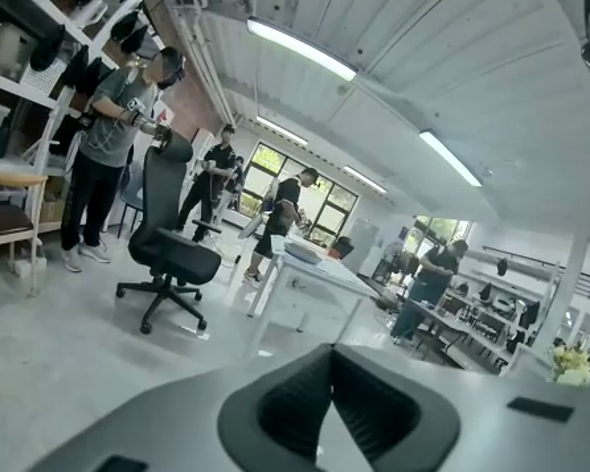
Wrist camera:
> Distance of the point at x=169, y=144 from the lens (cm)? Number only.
105.0
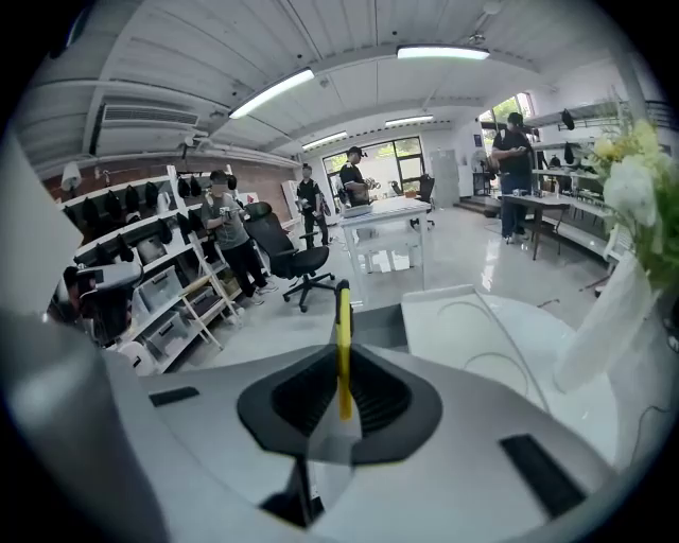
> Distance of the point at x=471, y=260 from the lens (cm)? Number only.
160.6
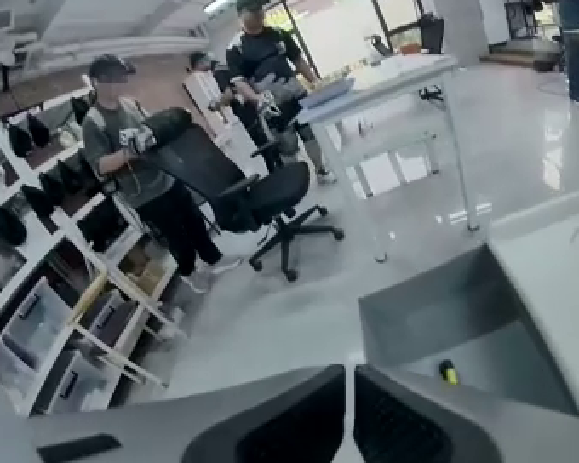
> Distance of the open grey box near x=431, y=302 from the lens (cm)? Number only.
22.8
